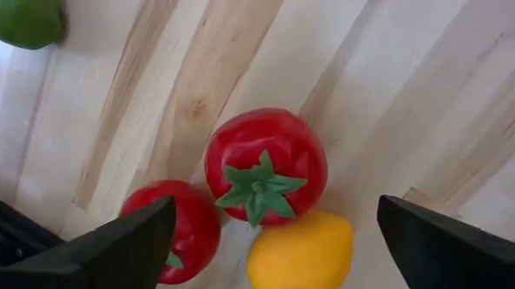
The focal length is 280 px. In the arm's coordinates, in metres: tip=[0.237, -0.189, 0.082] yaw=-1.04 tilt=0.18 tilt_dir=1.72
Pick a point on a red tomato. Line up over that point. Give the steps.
Red tomato: pixel (264, 160)
Going straight down, the gripper lands at: (283, 181)
Offset right in the image: about -0.009 m
Offset up in the image: about 0.010 m
Image right, in the arm's axes = (cos(yaw), sin(yaw)) = (cos(-1.04), sin(-1.04)) = (0.506, -0.862)
Image up, in the arm's axes = (-sin(yaw), cos(yaw)) = (0.862, 0.506)
Move = offset right * image right + offset up * image up = -0.009 * (0.506, -0.862) + 0.010 * (0.862, 0.506) = (0.004, 0.013) m
New position = tip + move = (0.237, -0.189) + (0.004, 0.013) = (0.241, -0.176) m
Length of the move = sqrt(0.004^2 + 0.013^2) = 0.014 m
Lined up already (within 0.02 m)? 0.014 < 0.02, so yes
